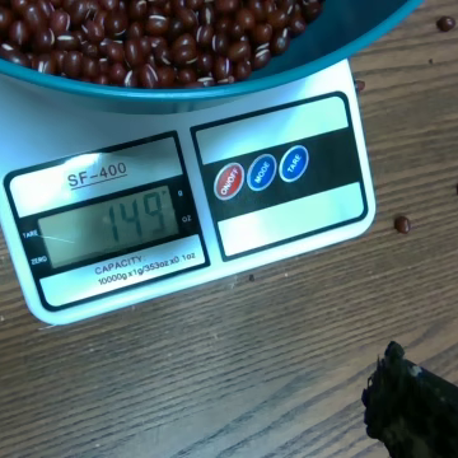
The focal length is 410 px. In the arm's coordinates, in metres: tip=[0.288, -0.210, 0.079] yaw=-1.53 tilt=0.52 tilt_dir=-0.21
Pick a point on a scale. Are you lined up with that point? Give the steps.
Scale: at (183, 218)
Spot straight below the gripper: (154, 315)
Gap right in the picture ≈ 0.011 m
Gap up in the picture ≈ 0.042 m
Picture right, in the arm's axes = (cos(yaw), sin(yaw)) = (cos(-1.53), sin(-1.53)) = (0.041, -0.999)
Picture up, in the arm's axes = (-sin(yaw), cos(yaw)) = (0.999, 0.041)
Move = gap right × picture right + gap up × picture up = 0.011 × (0.041, -0.999) + 0.042 × (0.999, 0.041) = (0.042, -0.009) m
Target = tip + move = (0.288, -0.210) + (0.042, -0.009) = (0.330, -0.219) m
Distance to move = √(0.042² + (-0.009)²) = 0.043 m
Lined up (within 0.02 m)? 0.043 ≥ 0.02, so no
